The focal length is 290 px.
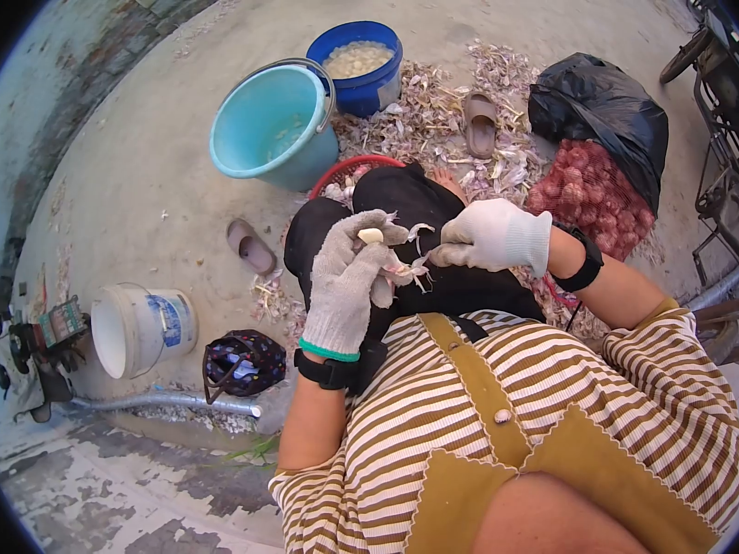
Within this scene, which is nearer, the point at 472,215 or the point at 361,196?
the point at 472,215

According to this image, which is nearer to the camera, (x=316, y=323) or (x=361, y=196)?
(x=316, y=323)

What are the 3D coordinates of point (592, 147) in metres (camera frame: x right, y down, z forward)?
(0.559, -0.333, 0.498)

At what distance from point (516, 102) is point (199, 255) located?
4.026 ft

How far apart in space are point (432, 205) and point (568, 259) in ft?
0.753

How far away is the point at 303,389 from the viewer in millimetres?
280

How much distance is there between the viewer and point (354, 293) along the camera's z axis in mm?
255

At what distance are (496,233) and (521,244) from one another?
0.026 metres

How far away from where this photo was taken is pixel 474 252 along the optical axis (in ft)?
0.884

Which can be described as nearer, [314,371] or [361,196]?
[314,371]

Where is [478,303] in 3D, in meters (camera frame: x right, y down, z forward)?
(0.142, 0.034, 0.351)

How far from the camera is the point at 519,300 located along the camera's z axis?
1.169 feet

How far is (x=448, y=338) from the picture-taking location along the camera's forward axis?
0.311m

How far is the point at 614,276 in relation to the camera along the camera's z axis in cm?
20.0

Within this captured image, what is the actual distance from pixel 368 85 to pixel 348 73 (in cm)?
11.7

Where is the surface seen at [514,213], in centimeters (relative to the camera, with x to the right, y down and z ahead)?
(14.3, -6.4, 25.1)

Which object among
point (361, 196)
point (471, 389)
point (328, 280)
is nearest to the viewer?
point (471, 389)

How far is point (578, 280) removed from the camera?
0.744 feet

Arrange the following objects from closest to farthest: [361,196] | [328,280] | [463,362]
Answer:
1. [463,362]
2. [328,280]
3. [361,196]

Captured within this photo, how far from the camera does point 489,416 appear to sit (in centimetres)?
17.2

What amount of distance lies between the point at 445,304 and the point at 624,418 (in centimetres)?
26.6

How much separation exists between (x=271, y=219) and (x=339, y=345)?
2.443ft

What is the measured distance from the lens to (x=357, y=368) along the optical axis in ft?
1.034
